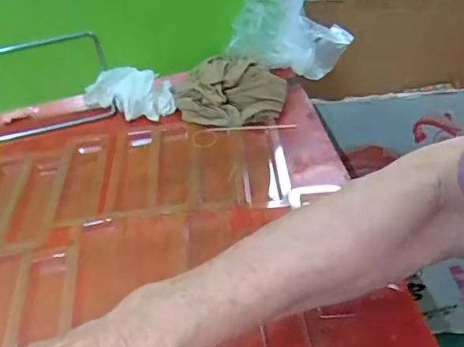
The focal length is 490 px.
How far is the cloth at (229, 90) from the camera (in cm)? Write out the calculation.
Opposite edges: (172, 90), (287, 90)
True size ≈ 12.7 cm
Apparent size = 287 − 172 = 115 px
Depth = focal length × true size / apparent size = 490 × 12.7 / 115 = 54.1 cm
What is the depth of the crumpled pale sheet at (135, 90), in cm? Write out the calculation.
Opposite edges: (84, 93), (176, 107)
True size ≈ 10.6 cm
Apparent size = √((176 − 84)² + (107 − 93)²) = 93 px
Depth = focal length × true size / apparent size = 490 × 10.6 / 93 = 55.8 cm
